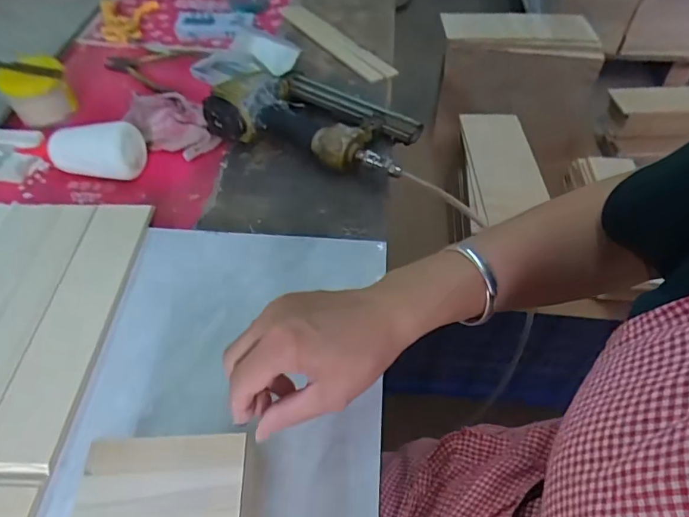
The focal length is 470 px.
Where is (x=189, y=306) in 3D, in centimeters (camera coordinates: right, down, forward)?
(-14.7, 4.5, 44.6)

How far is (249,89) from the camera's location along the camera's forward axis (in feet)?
1.888

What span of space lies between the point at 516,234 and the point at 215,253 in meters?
0.292

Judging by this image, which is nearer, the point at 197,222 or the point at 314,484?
the point at 314,484

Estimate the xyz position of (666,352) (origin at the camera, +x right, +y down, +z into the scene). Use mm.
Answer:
(131, 38, 186)

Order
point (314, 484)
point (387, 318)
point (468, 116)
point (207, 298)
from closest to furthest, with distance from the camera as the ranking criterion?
point (387, 318) → point (314, 484) → point (207, 298) → point (468, 116)

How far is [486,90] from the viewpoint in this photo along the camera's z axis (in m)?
0.891

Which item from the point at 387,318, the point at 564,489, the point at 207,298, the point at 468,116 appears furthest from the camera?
the point at 468,116

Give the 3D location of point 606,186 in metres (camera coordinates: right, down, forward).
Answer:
(0.191, -0.052, 0.336)

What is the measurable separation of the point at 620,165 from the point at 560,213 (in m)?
0.635

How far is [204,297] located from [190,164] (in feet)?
0.688

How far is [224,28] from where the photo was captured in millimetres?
766

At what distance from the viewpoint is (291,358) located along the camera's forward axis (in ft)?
0.930

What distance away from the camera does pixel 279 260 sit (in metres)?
0.473

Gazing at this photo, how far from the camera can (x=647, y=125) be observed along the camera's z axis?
0.913m

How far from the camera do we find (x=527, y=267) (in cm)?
32.6

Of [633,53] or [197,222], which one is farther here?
[633,53]

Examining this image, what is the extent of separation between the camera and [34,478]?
0.346m

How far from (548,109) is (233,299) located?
0.760 meters

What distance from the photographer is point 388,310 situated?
30.1cm

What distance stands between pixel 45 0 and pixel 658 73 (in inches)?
80.24

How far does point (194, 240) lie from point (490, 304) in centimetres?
31.0

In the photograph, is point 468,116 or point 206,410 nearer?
point 206,410
